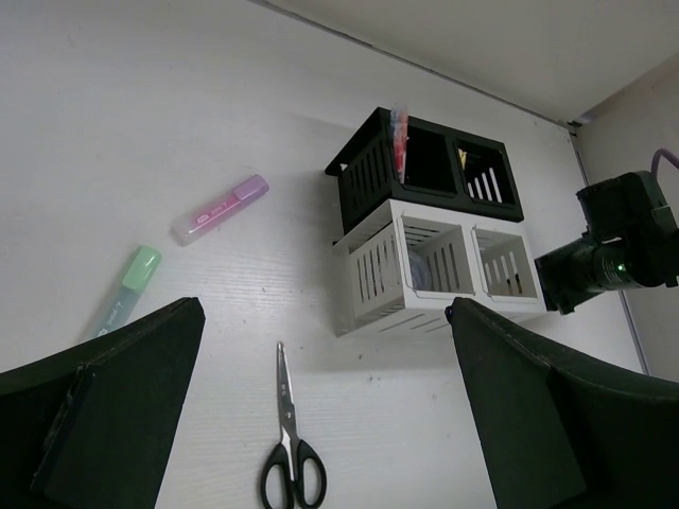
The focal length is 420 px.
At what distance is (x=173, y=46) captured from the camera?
488 millimetres

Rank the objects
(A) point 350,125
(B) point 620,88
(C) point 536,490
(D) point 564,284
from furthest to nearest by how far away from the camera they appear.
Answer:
1. (B) point 620,88
2. (A) point 350,125
3. (D) point 564,284
4. (C) point 536,490

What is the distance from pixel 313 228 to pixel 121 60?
0.28m

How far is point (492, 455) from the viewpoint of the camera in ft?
0.37

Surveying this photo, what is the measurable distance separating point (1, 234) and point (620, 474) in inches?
17.15

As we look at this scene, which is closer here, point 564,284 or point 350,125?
point 564,284

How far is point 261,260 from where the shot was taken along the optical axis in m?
0.45

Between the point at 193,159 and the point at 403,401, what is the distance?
1.170 feet

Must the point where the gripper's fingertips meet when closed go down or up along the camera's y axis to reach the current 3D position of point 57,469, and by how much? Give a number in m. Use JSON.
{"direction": "down", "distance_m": 0.022}

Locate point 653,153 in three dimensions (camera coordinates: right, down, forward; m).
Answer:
(0.620, -0.215, 0.820)

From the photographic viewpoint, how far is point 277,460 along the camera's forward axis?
38.1 centimetres

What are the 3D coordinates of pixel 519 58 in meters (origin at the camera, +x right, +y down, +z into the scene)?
(0.316, -0.360, 0.734)

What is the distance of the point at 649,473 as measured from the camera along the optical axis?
0.191ft

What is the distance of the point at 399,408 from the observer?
18.30 inches

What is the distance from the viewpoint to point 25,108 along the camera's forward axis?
1.271 feet

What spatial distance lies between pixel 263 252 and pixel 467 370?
1.134 feet

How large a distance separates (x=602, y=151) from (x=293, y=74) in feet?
2.39

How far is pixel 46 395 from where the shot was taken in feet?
0.24

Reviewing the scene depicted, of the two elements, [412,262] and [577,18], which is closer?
[412,262]

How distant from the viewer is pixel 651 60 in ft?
2.46

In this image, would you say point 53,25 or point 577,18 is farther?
point 577,18

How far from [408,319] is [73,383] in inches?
13.41

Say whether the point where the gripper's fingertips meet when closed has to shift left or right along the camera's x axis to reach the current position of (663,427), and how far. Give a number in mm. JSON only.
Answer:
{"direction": "right", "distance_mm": 47}

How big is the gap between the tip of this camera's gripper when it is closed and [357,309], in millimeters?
298

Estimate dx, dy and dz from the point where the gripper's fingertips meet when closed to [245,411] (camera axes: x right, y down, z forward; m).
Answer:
(-0.085, 0.126, 0.238)

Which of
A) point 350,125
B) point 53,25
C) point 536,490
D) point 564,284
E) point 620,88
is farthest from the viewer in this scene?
point 620,88

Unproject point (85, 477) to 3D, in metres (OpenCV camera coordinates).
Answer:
(-0.052, 0.044, 0.083)
